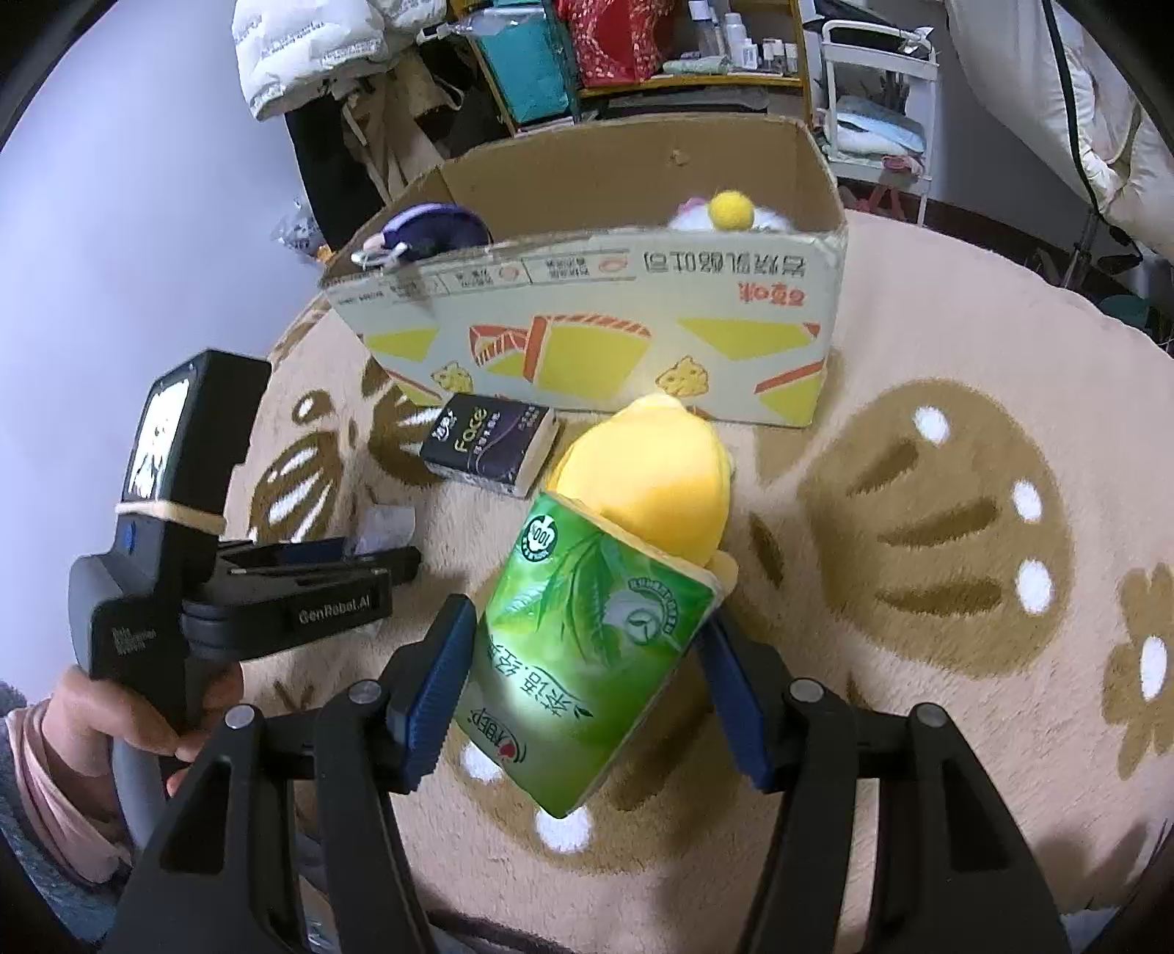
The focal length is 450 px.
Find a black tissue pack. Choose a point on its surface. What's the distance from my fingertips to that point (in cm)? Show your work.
Where the fingertips would meet: pixel (589, 612), depth ≈ 12.9 cm
Black tissue pack: pixel (487, 439), depth ≈ 22.3 cm
Forward = object depth - fingertip depth = 22.3 - 12.9 = 9.4 cm
Right of the fingertips ≈ -5.0 cm
Down from the fingertips ≈ -6.0 cm
Total distance = √(forward² + right² + down²) = √(9.4² + (-5.0)² + (-6.0)²) = 12.2 cm
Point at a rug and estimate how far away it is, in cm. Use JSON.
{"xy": [954, 514], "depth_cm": 16.1}
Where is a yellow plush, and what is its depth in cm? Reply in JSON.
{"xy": [652, 478], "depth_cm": 17.0}
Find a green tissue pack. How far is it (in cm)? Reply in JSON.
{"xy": [587, 646], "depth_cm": 9.5}
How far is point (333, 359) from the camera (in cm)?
34.2
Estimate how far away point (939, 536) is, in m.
0.159
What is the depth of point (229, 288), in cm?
83.5
